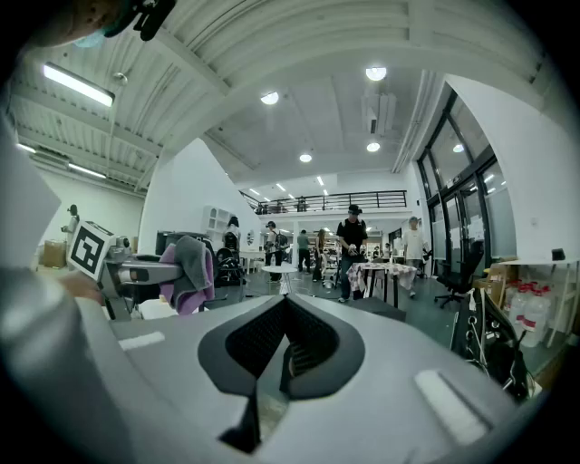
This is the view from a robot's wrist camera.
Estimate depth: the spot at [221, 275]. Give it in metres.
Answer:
1.762 metres.
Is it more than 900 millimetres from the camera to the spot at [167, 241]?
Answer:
Yep.
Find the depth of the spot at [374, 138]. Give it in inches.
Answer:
174.1 inches.
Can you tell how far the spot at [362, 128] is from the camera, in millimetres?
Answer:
4191 millimetres.
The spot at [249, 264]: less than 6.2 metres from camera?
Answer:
Yep.
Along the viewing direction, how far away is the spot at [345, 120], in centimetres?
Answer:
411.3 centimetres.
